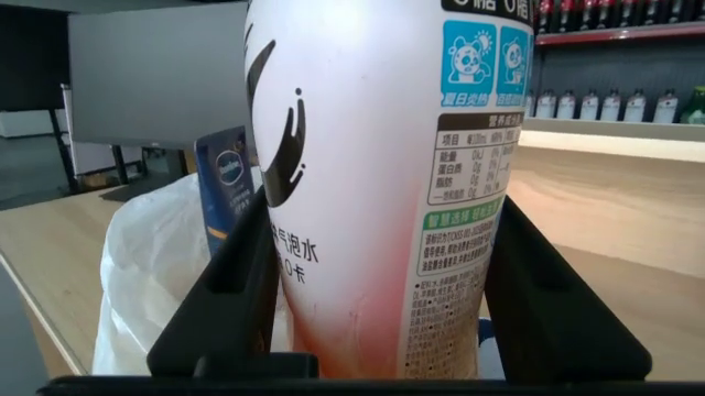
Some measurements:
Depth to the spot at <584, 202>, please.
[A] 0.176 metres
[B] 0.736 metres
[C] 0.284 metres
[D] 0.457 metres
[D]
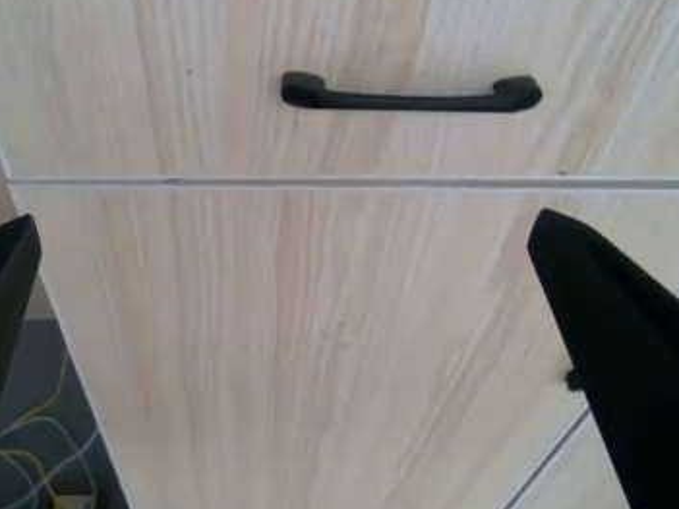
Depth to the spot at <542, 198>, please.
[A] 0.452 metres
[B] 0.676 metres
[A]
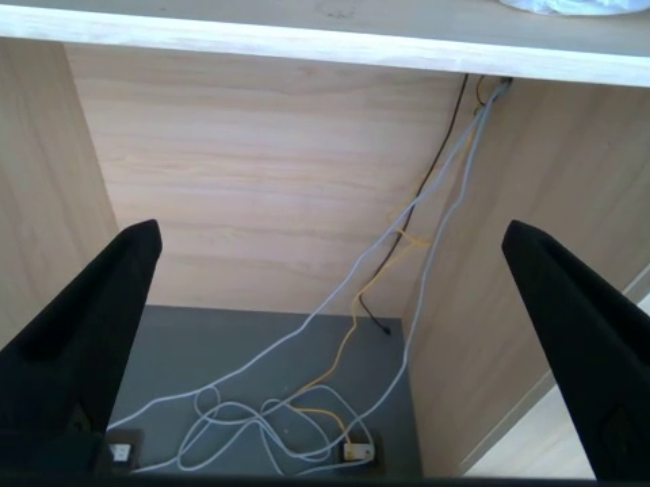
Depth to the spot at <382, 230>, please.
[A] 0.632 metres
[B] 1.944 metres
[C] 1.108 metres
[C]
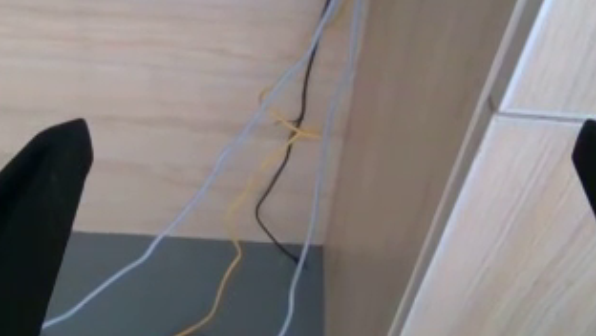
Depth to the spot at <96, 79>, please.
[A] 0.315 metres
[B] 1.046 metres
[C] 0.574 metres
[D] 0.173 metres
[B]
